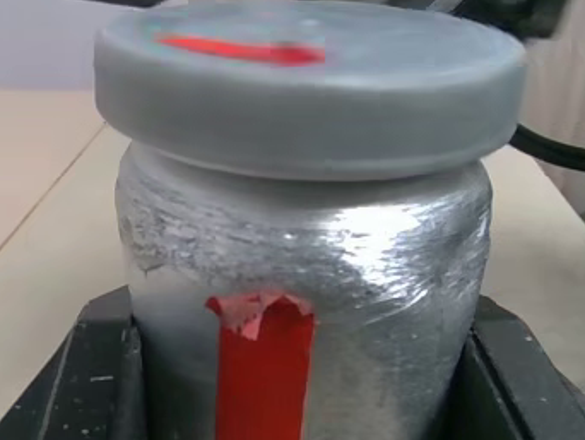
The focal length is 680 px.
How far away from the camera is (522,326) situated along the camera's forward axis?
0.274ft

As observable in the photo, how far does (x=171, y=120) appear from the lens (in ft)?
0.21

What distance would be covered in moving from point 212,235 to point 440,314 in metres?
0.03

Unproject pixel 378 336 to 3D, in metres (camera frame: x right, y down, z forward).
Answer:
(0.008, 0.012, 0.068)

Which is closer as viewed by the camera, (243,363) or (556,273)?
(243,363)

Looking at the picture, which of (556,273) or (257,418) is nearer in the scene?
(257,418)

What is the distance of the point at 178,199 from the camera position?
67 mm

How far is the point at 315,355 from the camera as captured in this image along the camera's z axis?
0.07 metres

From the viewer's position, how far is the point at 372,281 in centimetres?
6.6

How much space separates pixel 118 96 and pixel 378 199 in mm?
27

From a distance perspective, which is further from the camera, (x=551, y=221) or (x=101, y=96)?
(x=551, y=221)

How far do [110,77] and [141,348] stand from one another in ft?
0.10

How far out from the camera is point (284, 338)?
2.57 inches

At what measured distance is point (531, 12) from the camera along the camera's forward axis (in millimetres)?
143

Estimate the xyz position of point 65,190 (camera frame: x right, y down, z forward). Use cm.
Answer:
(-17.1, -2.2, 49.7)

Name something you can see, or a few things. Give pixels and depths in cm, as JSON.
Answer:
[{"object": "jar", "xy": [300, 362], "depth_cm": 6.7}]

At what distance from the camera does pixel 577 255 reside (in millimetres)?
438
